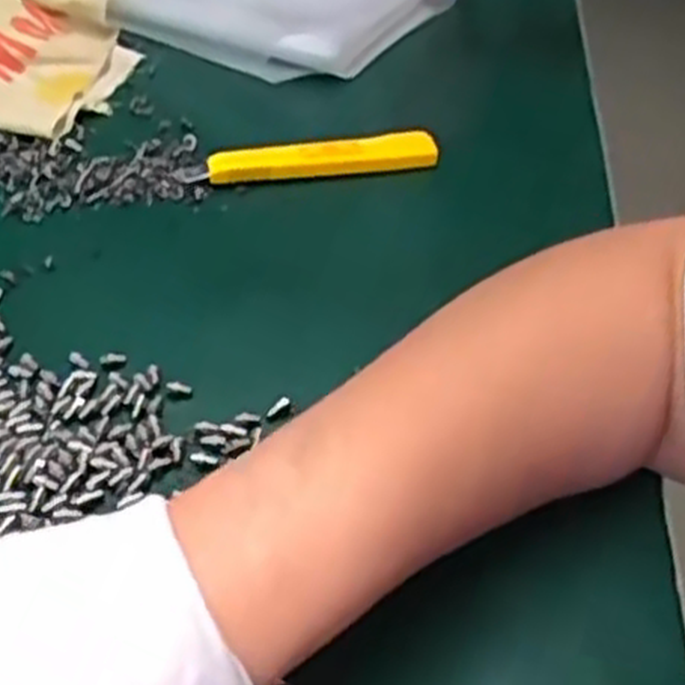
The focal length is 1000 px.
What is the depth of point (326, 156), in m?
0.480
